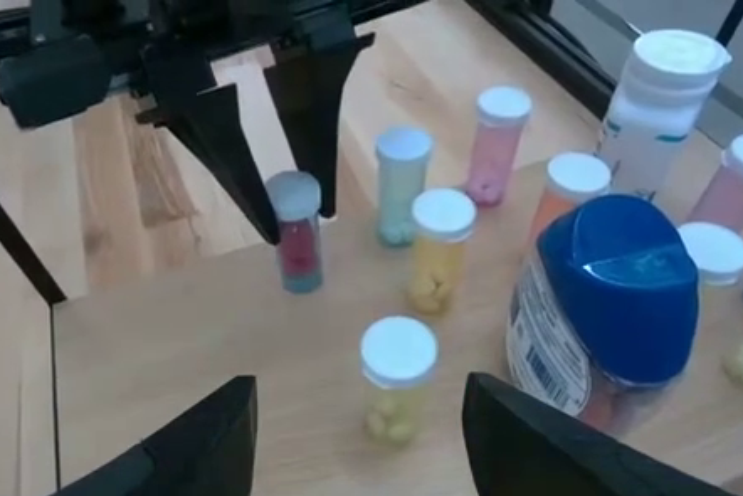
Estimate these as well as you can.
the wide white cap at (399, 345) side relative to gripper (left/right):
right
end effector advance needed to reach the orange bottle at (579, 174):
5.8 in
fingertips → the slim vial at (503, 103):
8.6 in
left or right from the gripper to the orange bottle at (579, 174):
right
Euclidean distance to the wider blue bottle at (600, 328) from fingertips:
4.1 in
